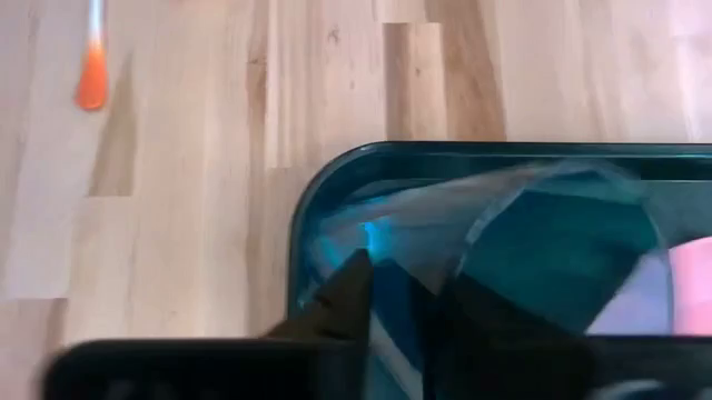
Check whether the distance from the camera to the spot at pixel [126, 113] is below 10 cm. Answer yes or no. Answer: No
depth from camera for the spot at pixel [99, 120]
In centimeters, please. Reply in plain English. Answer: The depth of the spot at pixel [99, 120] is 26.6 cm.
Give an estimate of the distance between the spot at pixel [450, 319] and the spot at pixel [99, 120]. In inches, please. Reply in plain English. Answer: The spot at pixel [99, 120] lies at a distance from the spot at pixel [450, 319] of about 11.9 in.
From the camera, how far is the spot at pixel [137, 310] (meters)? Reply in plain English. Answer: The estimated depth of the spot at pixel [137, 310] from the camera is 0.243 m.
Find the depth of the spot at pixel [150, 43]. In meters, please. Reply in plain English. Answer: The depth of the spot at pixel [150, 43] is 0.277 m.
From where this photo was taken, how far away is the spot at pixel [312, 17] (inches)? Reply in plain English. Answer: In this image, the depth of the spot at pixel [312, 17] is roughly 11.0 in.
